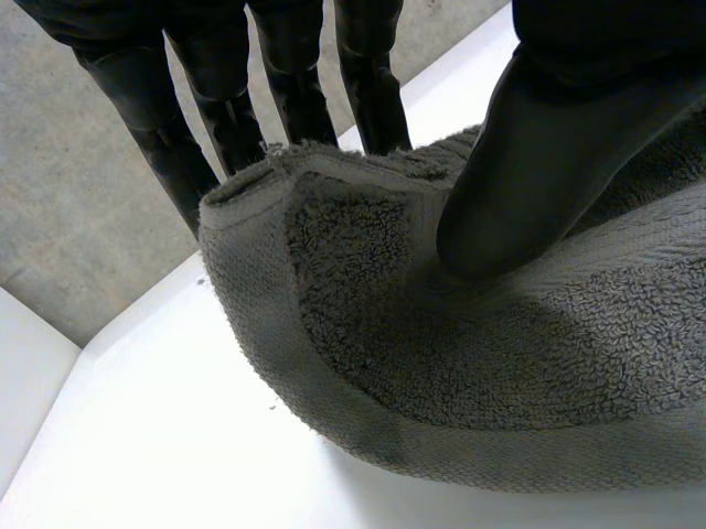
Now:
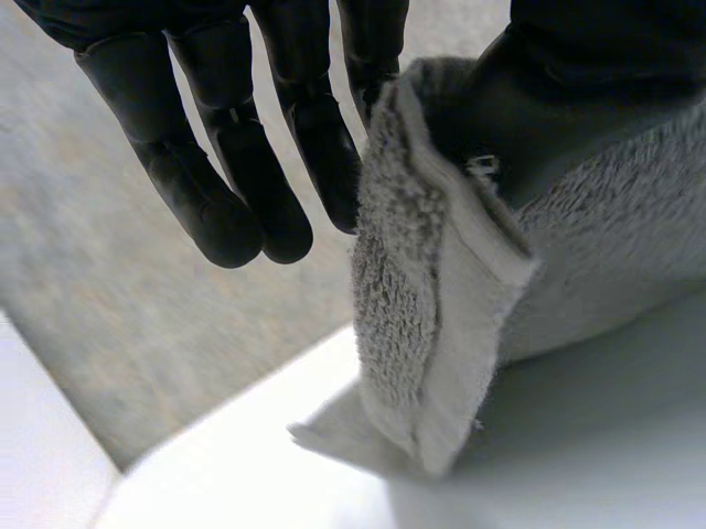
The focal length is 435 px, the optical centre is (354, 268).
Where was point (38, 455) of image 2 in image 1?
out of view
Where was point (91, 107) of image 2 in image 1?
out of view
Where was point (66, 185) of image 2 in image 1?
out of view
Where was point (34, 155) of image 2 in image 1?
out of view
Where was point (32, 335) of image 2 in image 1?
out of view
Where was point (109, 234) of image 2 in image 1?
out of view
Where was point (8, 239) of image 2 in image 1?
out of view
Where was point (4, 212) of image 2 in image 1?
out of view
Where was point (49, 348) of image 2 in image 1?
out of view
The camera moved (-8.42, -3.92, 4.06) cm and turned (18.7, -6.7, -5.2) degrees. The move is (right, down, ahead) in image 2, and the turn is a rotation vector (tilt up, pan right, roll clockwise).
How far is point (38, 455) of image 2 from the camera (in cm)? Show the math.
Same point in image 1: out of view, so can't triangulate
Estimated depth: about 46.5 cm
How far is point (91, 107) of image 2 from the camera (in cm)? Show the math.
Same point in image 1: out of view, so can't triangulate
Estimated depth: about 59.2 cm
